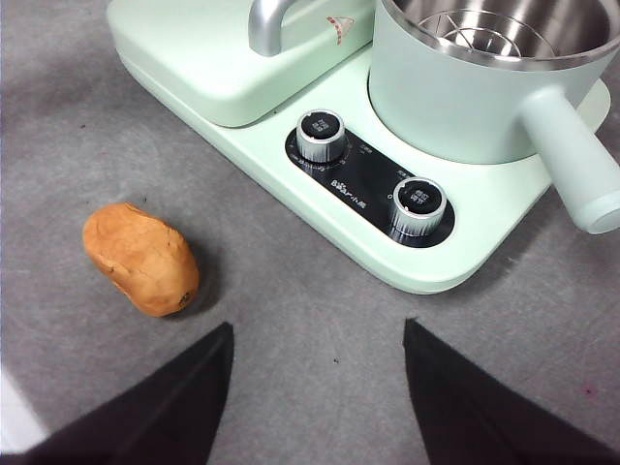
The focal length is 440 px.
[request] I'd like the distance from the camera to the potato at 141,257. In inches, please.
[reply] Around 10.9 in
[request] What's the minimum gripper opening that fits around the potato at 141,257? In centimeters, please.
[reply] Around 5.2 cm
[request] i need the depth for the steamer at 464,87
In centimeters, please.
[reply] Around 25.5 cm
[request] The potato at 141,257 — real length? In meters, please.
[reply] Around 0.089 m
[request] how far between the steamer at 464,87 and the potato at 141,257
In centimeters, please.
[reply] Around 22.1 cm
